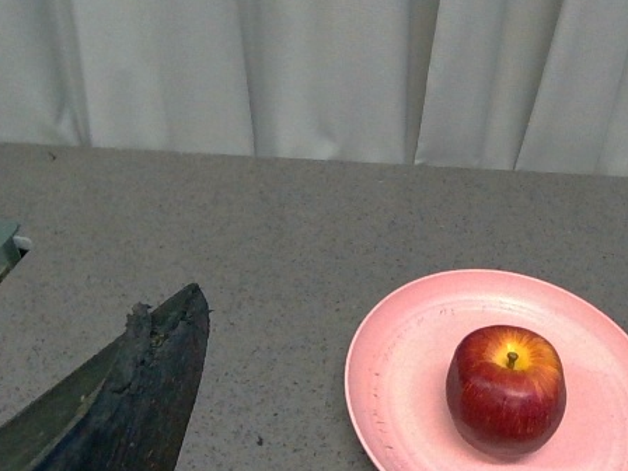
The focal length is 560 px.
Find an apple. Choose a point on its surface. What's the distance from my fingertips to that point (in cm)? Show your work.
Where the fingertips would meet: pixel (439, 302), depth ~ 10.2 cm
Apple: pixel (506, 373), depth ~ 34.4 cm
Ahead = object depth - fingertip depth = 34.4 - 10.2 = 24.2 cm
Right of the fingertips ~ 6.6 cm
Down from the fingertips ~ 8.8 cm
Distance = sqrt(ahead**2 + right**2 + down**2) = sqrt(24.2**2 + 6.6**2 + 8.8**2) = 26.6 cm
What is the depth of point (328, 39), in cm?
62.7
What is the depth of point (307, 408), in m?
0.403
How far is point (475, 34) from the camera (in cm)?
60.7
